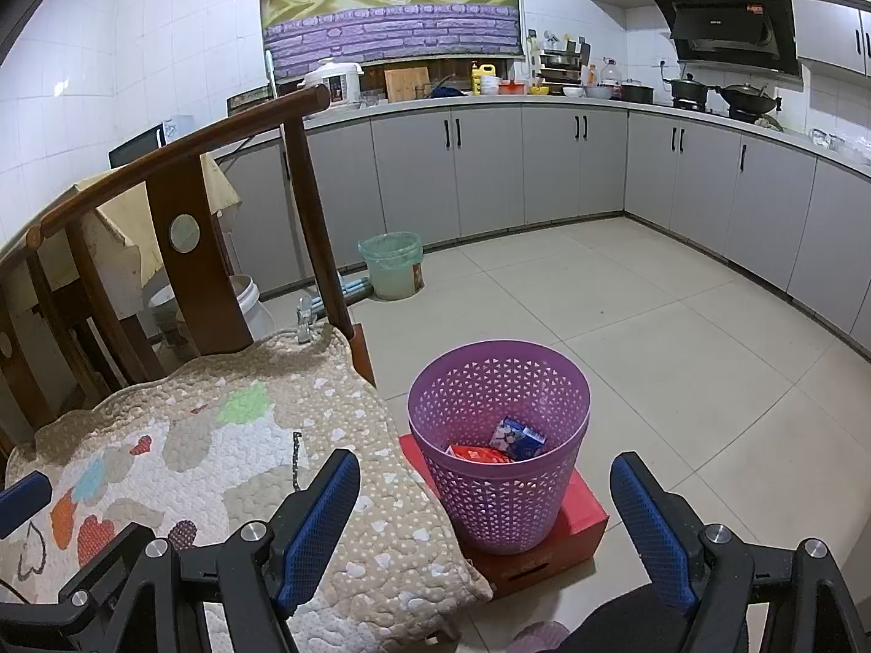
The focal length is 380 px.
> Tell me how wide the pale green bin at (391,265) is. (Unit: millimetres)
Around 229 mm.
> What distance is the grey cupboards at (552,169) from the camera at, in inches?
Around 74.3 in.
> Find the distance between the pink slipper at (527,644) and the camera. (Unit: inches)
Around 18.3 in.
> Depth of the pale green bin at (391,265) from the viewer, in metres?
Around 1.398 m.
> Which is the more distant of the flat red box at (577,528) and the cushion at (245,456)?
The flat red box.
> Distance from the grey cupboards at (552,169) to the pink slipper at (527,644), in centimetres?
Around 206.7 cm.
